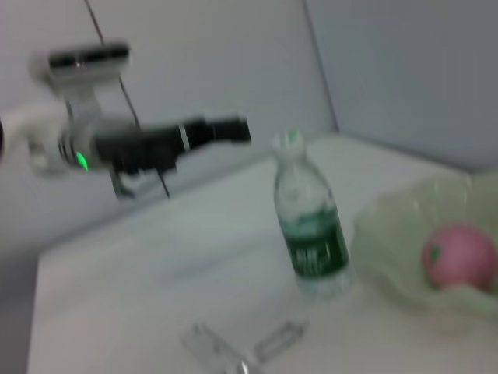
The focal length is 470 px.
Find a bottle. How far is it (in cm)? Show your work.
Pixel: (311, 226)
Edges: (283, 136), (328, 280)
Size in pixels = √((328 - 283)² + (280 - 136)²) = 151 px
Actual size ≈ 15.0 cm
Depth = focal length × actual size / size in pixels = 470 × 15.0 / 151 = 46.7 cm
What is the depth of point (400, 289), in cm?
39.2
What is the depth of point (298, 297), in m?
0.497
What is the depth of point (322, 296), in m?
0.479
